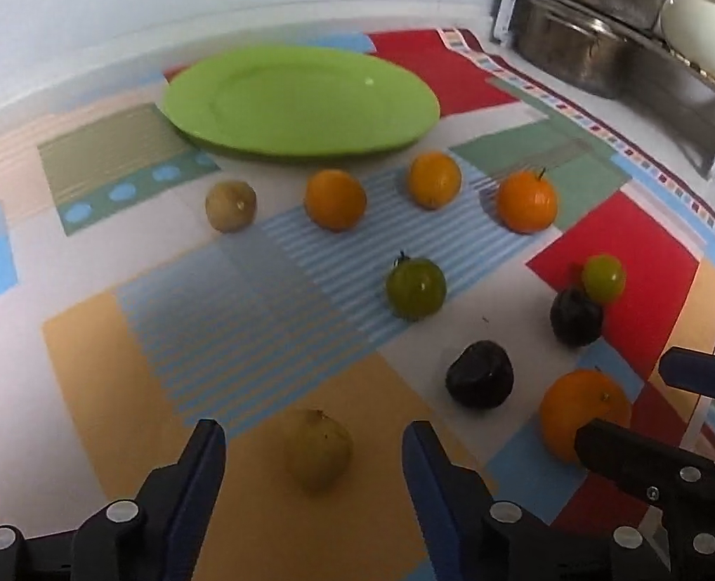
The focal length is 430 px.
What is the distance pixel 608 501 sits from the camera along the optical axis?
15.3 cm

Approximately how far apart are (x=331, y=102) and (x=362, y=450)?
28.0cm

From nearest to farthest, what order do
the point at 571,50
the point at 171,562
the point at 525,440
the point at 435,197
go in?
the point at 171,562 < the point at 525,440 < the point at 435,197 < the point at 571,50

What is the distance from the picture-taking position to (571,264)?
250mm

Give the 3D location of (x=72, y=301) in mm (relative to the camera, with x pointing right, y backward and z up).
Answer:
(-140, -180, -3)

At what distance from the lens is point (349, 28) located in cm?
43.4

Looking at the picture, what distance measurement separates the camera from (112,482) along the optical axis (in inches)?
5.15

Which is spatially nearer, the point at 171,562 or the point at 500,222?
the point at 171,562

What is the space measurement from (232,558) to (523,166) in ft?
1.075

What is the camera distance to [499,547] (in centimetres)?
6.7

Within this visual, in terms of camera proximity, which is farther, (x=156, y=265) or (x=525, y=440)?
(x=156, y=265)

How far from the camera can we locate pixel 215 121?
280 mm

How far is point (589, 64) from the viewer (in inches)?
19.49

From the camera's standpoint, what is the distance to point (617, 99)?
550 mm

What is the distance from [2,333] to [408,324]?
0.203 m

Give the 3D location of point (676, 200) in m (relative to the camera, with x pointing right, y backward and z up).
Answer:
(0.339, -0.359, 0.100)

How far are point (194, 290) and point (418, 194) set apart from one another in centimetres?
13.8

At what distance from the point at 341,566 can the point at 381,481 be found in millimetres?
36

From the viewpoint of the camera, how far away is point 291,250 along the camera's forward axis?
0.724 ft

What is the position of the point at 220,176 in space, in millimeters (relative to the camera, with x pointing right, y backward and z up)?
(-85, -256, 73)

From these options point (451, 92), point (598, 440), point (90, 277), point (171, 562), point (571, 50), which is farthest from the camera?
point (571, 50)

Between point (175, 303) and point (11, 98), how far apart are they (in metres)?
0.271
